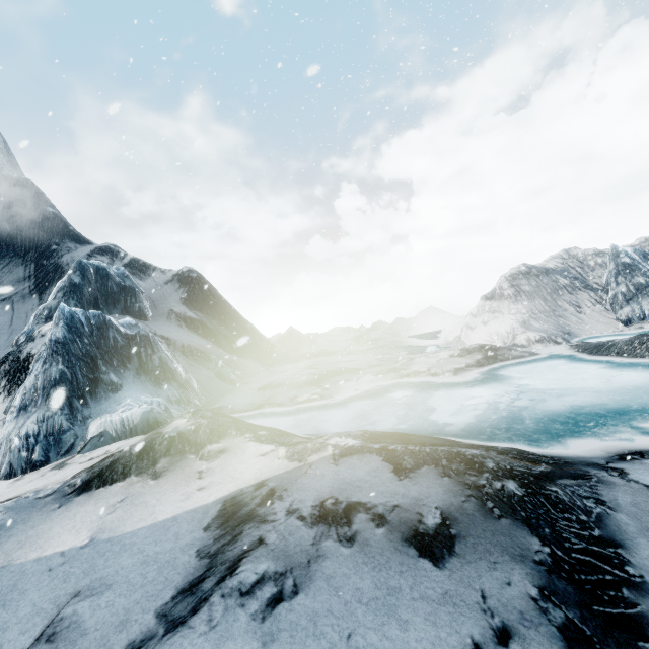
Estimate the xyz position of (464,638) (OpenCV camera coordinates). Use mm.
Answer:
(1108, 2477, 2561)

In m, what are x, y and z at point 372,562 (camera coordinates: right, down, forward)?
(0.50, 2.48, 3.38)

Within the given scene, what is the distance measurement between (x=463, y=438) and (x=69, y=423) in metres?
12.6

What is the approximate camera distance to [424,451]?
498 centimetres

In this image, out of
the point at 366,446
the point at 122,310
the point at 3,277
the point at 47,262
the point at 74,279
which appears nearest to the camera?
the point at 366,446

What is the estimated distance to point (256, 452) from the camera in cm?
689

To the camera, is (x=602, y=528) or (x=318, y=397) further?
(x=318, y=397)

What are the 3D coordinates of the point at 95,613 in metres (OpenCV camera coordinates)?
(-2.54, 3.20, 3.60)

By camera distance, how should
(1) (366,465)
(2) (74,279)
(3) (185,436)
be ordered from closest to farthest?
(1) (366,465), (3) (185,436), (2) (74,279)

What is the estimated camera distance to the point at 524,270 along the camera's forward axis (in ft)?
76.0

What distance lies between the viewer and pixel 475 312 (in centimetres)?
2317

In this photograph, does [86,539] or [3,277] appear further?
[3,277]

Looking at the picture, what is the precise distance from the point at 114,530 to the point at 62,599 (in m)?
1.32

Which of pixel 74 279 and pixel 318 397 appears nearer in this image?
pixel 318 397

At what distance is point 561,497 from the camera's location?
3.98 metres

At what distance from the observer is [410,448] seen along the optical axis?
5.15 meters

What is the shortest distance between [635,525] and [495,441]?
3648 mm

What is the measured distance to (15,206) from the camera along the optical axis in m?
32.2

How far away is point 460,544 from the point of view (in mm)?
3391

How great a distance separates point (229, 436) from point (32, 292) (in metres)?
27.2

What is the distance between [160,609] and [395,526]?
263 cm

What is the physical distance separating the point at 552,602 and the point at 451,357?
48.5 ft

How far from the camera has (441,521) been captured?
3.70 metres
